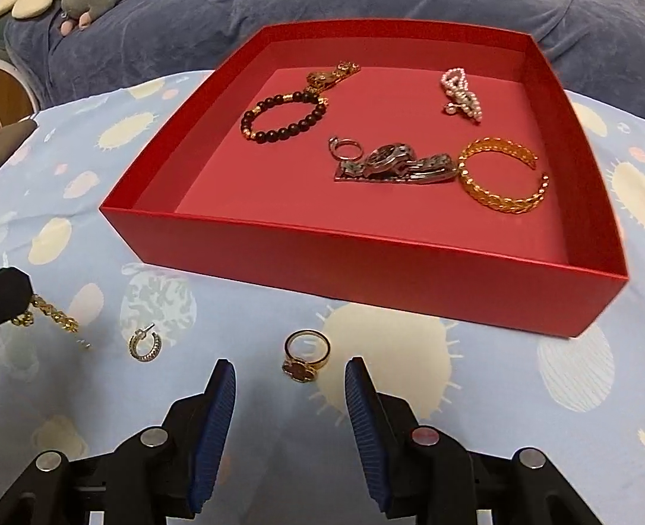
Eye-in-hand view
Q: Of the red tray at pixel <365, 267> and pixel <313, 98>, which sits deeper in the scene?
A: Out of the red tray at pixel <365, 267> and pixel <313, 98>, the one further from the camera is pixel <313, 98>.
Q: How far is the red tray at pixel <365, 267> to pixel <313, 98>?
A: distance from the red tray at pixel <365, 267> to pixel <313, 98> is roughly 18 cm
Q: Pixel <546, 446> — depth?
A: From the viewpoint of this photo, pixel <546, 446> is 12 cm away.
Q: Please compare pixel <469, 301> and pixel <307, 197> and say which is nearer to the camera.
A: Between pixel <469, 301> and pixel <307, 197>, the one that comes first in depth is pixel <469, 301>.
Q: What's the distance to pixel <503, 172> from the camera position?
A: The estimated depth of pixel <503, 172> from the camera is 20 cm.
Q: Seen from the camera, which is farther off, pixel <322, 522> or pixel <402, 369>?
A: Of pixel <322, 522> and pixel <402, 369>, the camera is farther from pixel <402, 369>.
